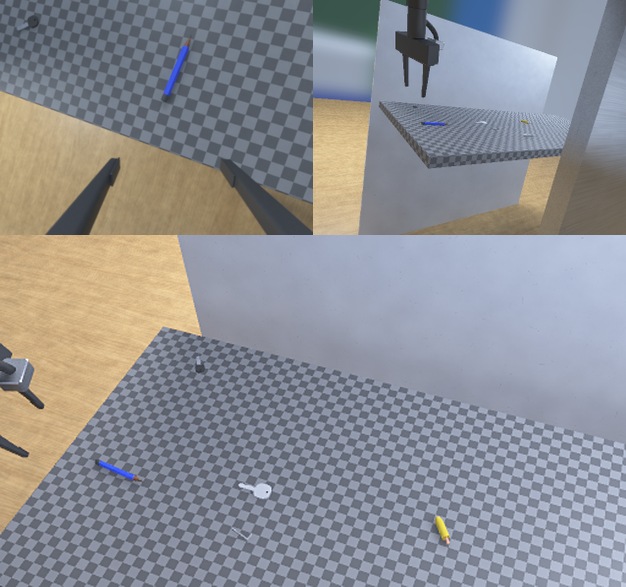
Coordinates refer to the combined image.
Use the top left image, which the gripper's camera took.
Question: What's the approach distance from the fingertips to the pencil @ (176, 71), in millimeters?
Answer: I'd say 124 millimeters.

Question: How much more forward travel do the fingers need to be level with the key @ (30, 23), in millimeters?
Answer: 194 millimeters forward.

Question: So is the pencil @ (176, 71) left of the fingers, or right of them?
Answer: Right.

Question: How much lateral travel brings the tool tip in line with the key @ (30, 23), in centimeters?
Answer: I'd say 22.9 centimeters to the left.

